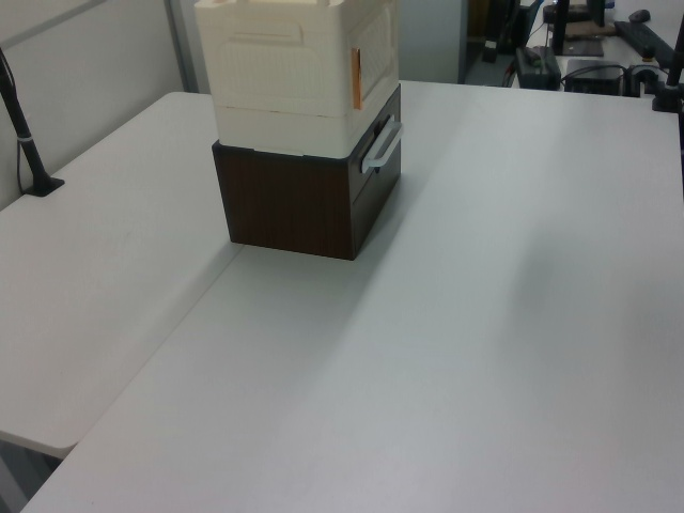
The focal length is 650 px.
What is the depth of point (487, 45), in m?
1.017
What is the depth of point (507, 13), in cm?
100.5
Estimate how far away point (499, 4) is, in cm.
96.5
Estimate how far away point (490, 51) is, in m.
1.021
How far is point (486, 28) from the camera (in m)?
0.986
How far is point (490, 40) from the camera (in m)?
1.008
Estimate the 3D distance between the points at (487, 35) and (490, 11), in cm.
3.5
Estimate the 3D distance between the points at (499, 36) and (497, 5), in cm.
4.5
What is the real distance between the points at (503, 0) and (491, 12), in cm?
2.4
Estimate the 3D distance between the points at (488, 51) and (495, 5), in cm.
7.5
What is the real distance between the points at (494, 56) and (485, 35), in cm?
4.7
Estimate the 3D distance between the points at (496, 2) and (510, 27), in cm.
13.0
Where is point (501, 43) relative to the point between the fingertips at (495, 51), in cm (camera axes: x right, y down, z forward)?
1.8, -2.4, 3.1
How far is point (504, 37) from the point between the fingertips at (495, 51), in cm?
4.5
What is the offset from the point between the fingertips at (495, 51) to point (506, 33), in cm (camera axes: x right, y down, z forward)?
2.2, -3.6, 1.9
